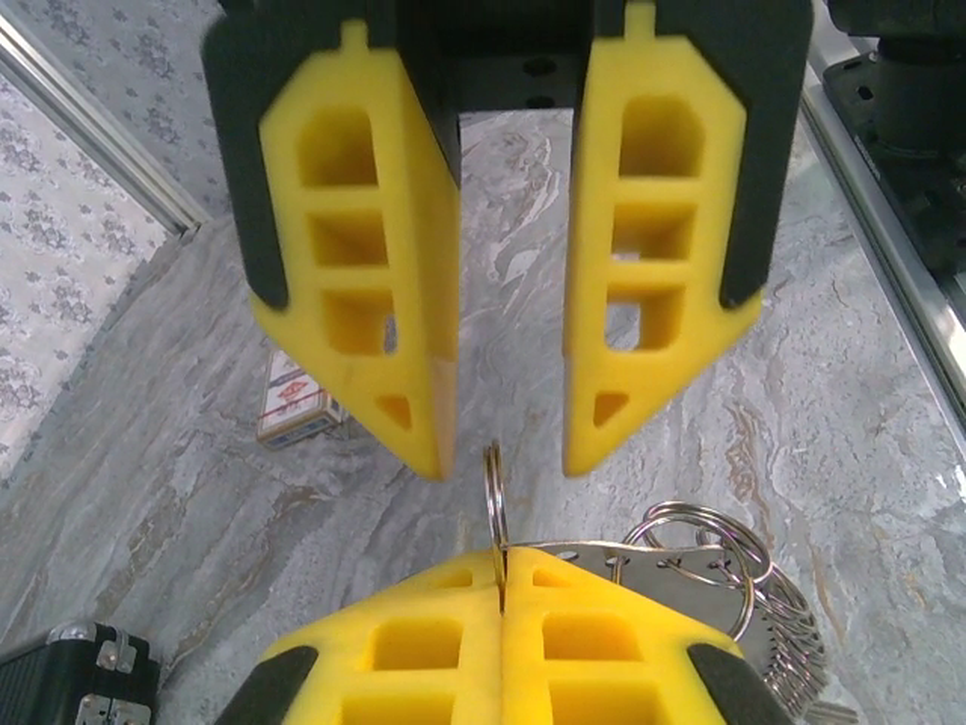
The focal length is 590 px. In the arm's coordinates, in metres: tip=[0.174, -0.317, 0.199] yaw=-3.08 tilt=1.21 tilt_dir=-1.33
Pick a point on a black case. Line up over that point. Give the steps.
Black case: pixel (85, 672)
Going straight down, the gripper lands: below the picture
Gap right in the picture ≈ -0.285 m
Gap up in the picture ≈ 0.043 m
Picture right, in the arm's axes = (cos(yaw), sin(yaw)) = (cos(-3.08), sin(-3.08)) = (-0.998, -0.062)
Picture up, in the arm's axes = (-sin(yaw), cos(yaw)) = (0.062, -0.998)
Move = gap right * picture right + gap up * picture up = -0.285 * (-0.998, -0.062) + 0.043 * (0.062, -0.998) = (0.287, -0.025) m
Target = tip + move = (0.174, -0.317) + (0.287, -0.025) = (0.461, -0.342) m
Distance to move = sqrt(0.287^2 + (-0.025)^2) = 0.288 m
Lined up before moving (within 0.02 m)? 0.288 >= 0.02, so no
